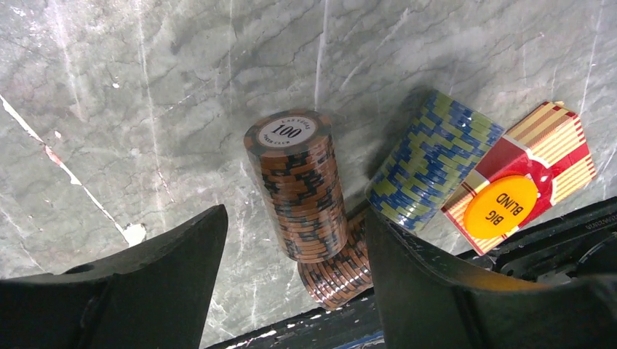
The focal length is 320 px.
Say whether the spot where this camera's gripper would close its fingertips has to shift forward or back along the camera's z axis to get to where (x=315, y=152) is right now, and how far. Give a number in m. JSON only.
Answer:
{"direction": "back", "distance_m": 0.020}

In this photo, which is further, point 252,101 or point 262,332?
point 262,332

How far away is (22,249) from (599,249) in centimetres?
41.4

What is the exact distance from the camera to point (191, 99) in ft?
0.474

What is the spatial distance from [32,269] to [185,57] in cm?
15.3

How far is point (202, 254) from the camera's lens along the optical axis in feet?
0.374

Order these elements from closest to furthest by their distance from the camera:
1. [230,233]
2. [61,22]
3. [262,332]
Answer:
[61,22]
[230,233]
[262,332]

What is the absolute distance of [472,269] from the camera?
0.259 feet

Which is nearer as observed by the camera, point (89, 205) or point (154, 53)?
point (154, 53)

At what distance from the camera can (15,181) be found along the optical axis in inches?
5.80

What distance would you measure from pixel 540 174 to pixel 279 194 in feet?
0.545

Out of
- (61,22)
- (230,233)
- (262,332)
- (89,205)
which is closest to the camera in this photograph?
(61,22)

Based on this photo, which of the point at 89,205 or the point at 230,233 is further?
the point at 230,233

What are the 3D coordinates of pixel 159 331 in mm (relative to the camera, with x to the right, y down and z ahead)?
(-39, 41, 82)

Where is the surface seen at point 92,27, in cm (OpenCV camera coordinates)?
(-8.4, -5.8, 12.1)

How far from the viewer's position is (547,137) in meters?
0.177

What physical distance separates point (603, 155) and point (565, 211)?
2.07 inches

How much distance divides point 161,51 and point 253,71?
0.039 metres

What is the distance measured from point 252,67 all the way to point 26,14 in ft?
0.275

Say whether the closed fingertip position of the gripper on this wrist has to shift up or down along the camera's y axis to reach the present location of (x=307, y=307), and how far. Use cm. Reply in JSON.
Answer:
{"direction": "down", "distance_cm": 8.7}

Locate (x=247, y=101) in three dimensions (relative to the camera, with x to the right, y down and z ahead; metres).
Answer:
(-0.029, -0.036, 0.150)

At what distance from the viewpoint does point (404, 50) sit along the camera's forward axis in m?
0.153

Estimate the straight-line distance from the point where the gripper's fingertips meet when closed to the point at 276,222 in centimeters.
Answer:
1.2

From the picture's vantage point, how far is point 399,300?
92 millimetres

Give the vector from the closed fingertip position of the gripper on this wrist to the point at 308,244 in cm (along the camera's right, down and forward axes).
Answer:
(0.7, 1.6, 0.6)

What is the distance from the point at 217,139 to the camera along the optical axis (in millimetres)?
158

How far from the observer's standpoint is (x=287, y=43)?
0.140 metres
